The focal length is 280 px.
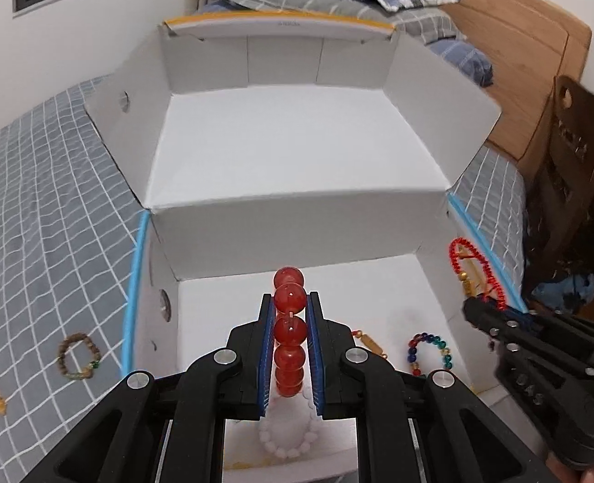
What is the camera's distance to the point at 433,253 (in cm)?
34.0

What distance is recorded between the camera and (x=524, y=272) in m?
0.437

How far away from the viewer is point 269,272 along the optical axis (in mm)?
338

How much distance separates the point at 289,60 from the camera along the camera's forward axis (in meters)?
0.344

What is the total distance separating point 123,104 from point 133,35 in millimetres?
936

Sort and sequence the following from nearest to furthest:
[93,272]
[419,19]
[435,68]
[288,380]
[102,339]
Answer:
1. [288,380]
2. [102,339]
3. [435,68]
4. [93,272]
5. [419,19]

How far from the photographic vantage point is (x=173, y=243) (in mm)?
268

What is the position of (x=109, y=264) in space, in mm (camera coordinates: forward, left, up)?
(320, 253, -32)

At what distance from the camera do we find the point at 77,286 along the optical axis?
28.5 cm

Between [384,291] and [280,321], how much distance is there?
0.258 metres

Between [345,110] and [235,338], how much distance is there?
349 mm

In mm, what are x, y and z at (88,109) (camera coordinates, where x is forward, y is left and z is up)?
(135, 139, 88)

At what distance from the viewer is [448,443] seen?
4.3 centimetres

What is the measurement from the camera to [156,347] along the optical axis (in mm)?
202

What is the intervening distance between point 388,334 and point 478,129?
25.0cm

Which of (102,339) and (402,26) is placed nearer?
(102,339)

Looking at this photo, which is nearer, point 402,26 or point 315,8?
point 402,26

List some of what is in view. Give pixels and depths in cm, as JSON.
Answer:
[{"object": "box", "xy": [433, 252], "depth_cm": 33.9}]
